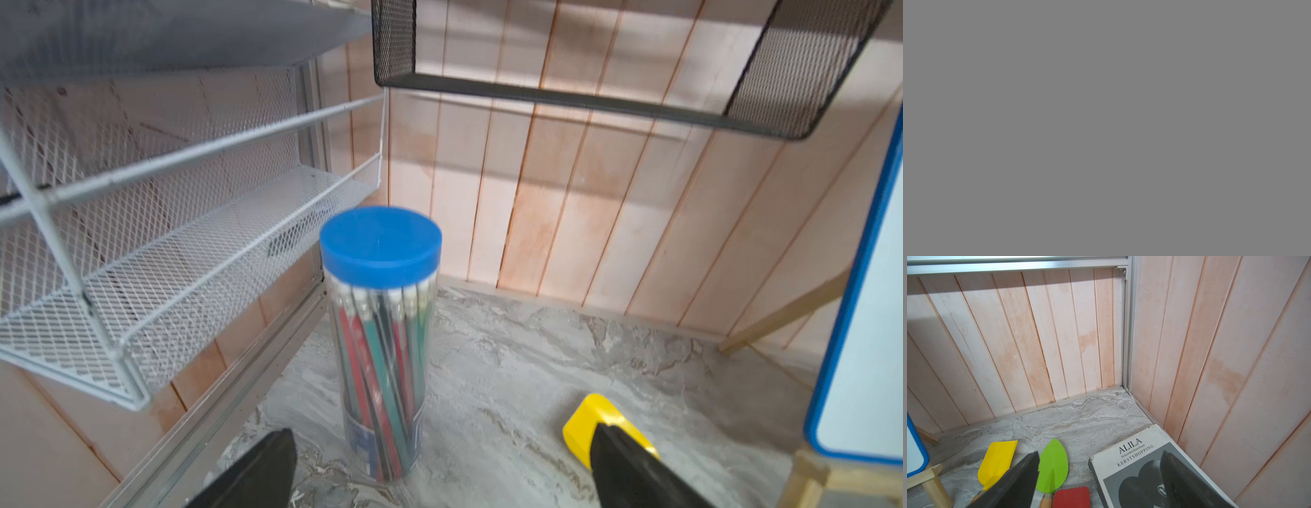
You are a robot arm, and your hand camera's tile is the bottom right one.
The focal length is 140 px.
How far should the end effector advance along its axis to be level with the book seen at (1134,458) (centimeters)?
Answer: Approx. 12.2 centimeters
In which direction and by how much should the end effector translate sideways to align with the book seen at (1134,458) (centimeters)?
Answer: 6.4 centimeters to the right
